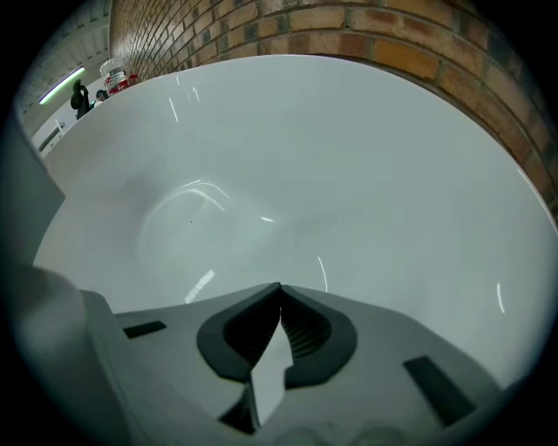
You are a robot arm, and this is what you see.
What depth would a depth sensor at the camera report for the point at (x=378, y=212)? Write numbers in words. Answer: twenty-one centimetres
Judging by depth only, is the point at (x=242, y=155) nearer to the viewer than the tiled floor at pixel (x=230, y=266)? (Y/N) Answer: tiled floor not found
Estimate the real-world distance between the point at (x=324, y=246) and the point at (x=194, y=213). Write numbers in words. Answer: forty-four centimetres
Which is the more distant of the point at (x=261, y=207) and the bare tub floor at pixel (x=287, y=165)? Answer: the point at (x=261, y=207)
